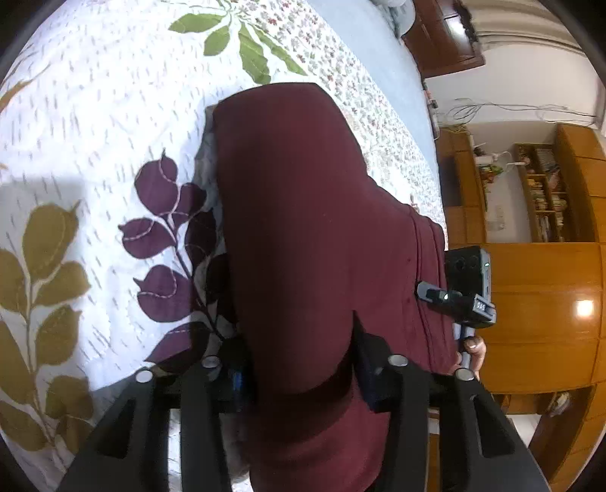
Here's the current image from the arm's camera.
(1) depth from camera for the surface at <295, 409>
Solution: ~8.1 cm
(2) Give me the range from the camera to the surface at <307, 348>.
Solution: ~8.0 cm
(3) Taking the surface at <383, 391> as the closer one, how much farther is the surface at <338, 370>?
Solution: ~2.1 cm
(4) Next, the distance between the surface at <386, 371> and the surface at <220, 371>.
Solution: ~6.0 cm
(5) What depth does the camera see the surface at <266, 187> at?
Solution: ~7.7 cm
